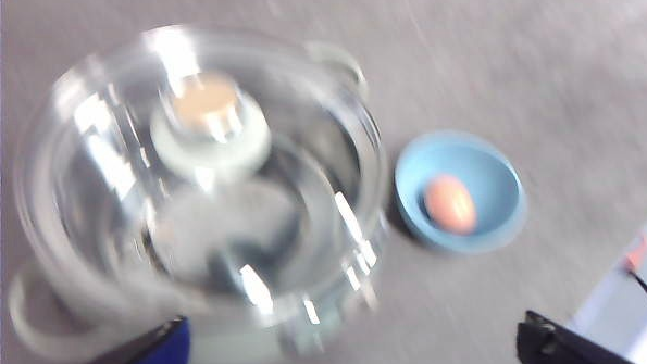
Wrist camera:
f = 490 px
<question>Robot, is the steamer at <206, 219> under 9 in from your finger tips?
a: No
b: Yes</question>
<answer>a</answer>
